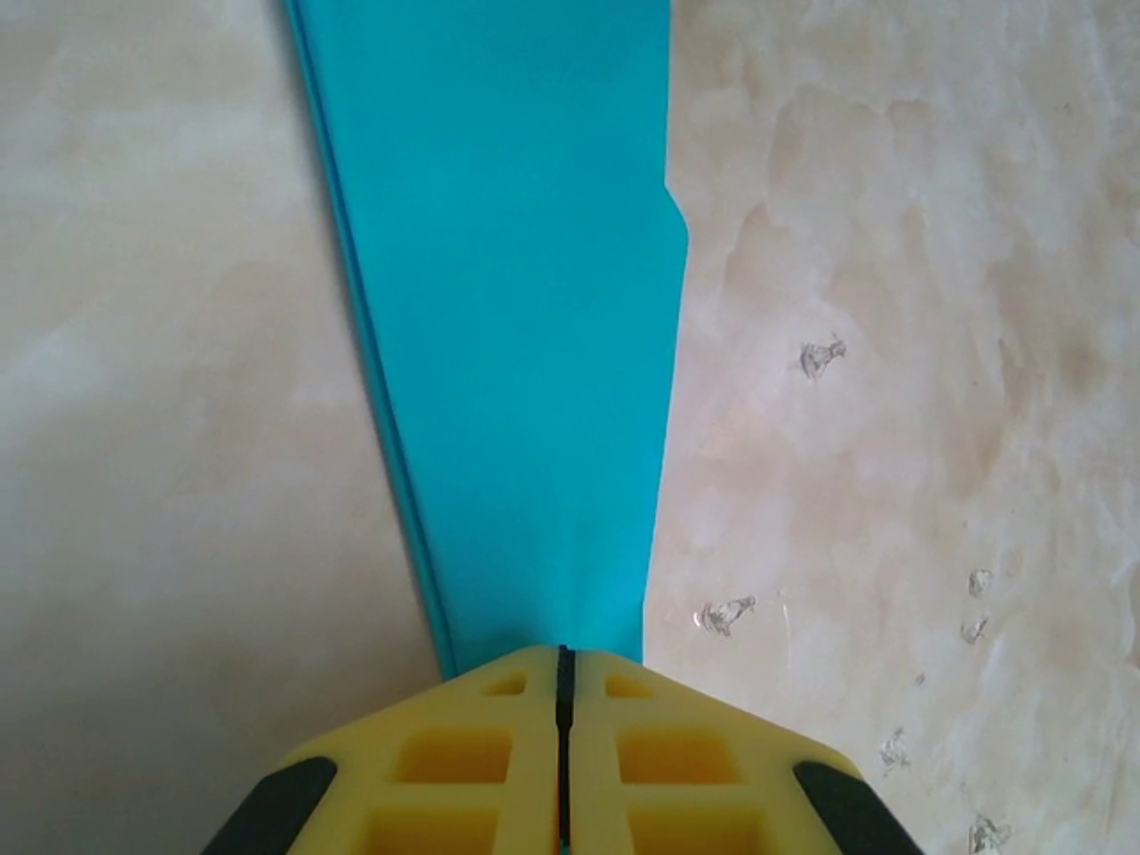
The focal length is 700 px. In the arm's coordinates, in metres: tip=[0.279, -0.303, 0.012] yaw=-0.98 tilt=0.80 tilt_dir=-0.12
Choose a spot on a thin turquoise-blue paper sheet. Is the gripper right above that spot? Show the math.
Thin turquoise-blue paper sheet: at (492, 129)
Where the gripper would land: (549, 683)
Gap right in the picture ≈ -0.012 m
Gap up in the picture ≈ 0.075 m
Picture right, in the arm's axes = (cos(yaw), sin(yaw)) = (cos(-0.98), sin(-0.98)) = (0.557, -0.830)
Picture up, in the arm's axes = (-sin(yaw), cos(yaw)) = (0.830, 0.557)
Move = gap right · picture right + gap up · picture up = -0.012 · (0.557, -0.830) + 0.075 · (0.830, 0.557) = (0.056, 0.052) m
Goal = tip + move = (0.279, -0.303) + (0.056, 0.052) = (0.335, -0.251) m
Distance to move = √(0.056² + 0.052²) = 0.076 m
Lined up (within 0.02 m)? 0.076 ≥ 0.02, so no
